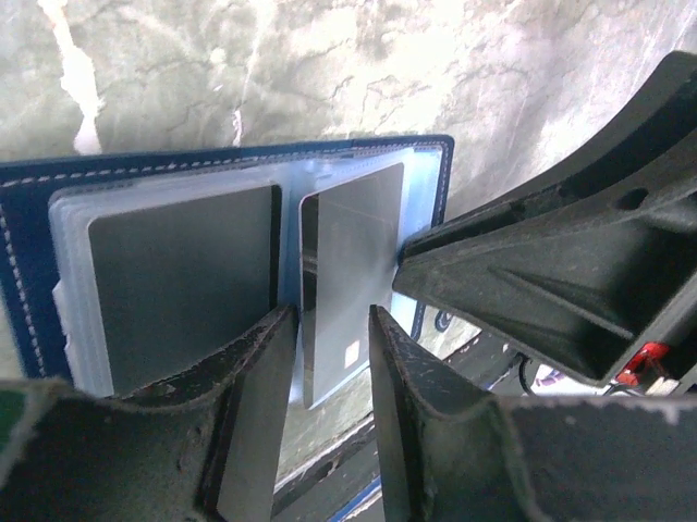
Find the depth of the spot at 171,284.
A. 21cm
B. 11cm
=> B. 11cm
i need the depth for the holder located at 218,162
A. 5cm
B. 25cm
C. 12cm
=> C. 12cm
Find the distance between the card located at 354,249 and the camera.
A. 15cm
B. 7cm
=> A. 15cm
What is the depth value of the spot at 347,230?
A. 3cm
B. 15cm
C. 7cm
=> B. 15cm
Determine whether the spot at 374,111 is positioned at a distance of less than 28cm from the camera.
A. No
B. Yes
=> B. Yes
